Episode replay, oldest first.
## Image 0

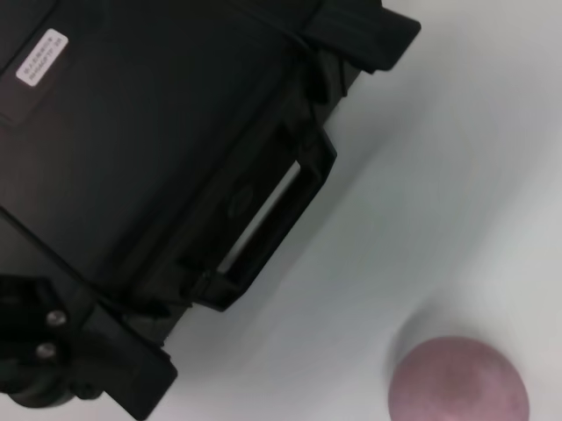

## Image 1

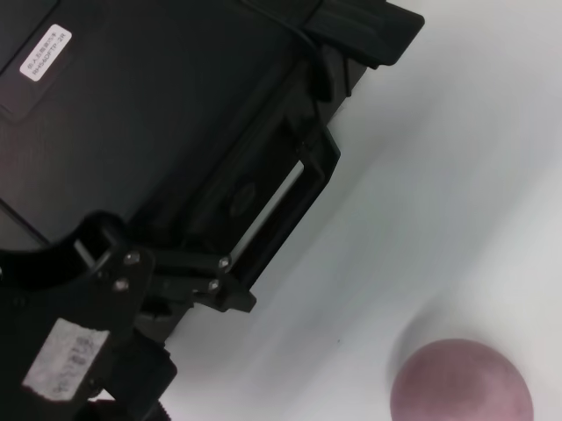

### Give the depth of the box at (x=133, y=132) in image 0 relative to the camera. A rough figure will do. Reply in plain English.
The range from the camera to the box at (x=133, y=132) in image 0 is 9 inches.

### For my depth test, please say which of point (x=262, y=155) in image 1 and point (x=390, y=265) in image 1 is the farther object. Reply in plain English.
Comparing point (x=262, y=155) in image 1 with point (x=390, y=265) in image 1, the object at greater depth is point (x=390, y=265) in image 1.

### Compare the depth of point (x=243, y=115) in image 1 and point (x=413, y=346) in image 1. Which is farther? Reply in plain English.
Of point (x=243, y=115) in image 1 and point (x=413, y=346) in image 1, the more remote from the camera is point (x=413, y=346) in image 1.

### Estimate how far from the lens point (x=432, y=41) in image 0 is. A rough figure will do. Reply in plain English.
The distance from the camera to point (x=432, y=41) in image 0 is 13 inches.

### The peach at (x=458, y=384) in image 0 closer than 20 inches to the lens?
yes

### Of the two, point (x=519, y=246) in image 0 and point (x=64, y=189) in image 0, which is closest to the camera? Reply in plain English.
Point (x=519, y=246) in image 0 and point (x=64, y=189) in image 0 differ in depth, and the closer of them is point (x=64, y=189) in image 0.

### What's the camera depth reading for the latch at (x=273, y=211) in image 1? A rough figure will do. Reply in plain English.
The latch at (x=273, y=211) in image 1 is at a depth of 12 inches.

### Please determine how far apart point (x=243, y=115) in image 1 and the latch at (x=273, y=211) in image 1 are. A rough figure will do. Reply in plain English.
Going straight from point (x=243, y=115) in image 1 to the latch at (x=273, y=211) in image 1 covers 3 inches.

